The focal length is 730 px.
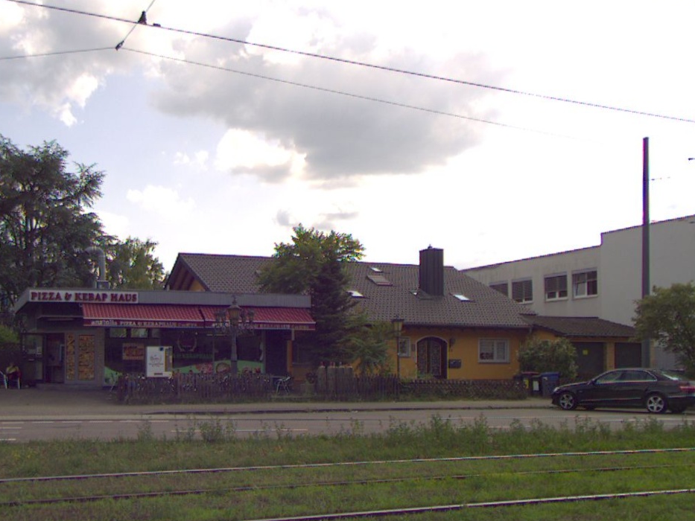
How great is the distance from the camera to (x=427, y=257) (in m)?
43.7

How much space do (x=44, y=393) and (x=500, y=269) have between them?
131 ft

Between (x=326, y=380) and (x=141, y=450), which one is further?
(x=326, y=380)

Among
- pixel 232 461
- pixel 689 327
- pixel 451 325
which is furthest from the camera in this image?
pixel 451 325

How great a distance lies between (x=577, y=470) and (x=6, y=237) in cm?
5890

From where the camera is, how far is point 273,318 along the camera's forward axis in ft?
98.0

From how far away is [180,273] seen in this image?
43973 millimetres

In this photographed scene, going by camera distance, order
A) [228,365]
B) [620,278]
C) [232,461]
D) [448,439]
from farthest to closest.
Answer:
[620,278]
[228,365]
[448,439]
[232,461]

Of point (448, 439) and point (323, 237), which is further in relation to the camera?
point (323, 237)

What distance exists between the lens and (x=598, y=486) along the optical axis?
880cm

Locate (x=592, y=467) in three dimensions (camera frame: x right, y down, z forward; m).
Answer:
(3.19, 2.65, 10.22)

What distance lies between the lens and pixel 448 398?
2773 cm

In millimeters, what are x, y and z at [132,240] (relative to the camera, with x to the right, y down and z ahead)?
(-19445, -1906, 64855)

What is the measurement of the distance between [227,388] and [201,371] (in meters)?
1.13

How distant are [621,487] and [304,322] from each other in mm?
22413

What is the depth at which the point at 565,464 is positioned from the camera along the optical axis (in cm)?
1044

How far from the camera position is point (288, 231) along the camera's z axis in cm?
3372

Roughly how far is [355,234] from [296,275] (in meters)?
4.01

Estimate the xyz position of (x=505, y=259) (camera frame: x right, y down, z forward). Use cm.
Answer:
(1135, 5, 5738)

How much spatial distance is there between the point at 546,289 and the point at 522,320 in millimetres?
18552

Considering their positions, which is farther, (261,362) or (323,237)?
(323,237)

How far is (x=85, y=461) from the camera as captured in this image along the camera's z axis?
30.0 feet

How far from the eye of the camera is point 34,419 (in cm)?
1526
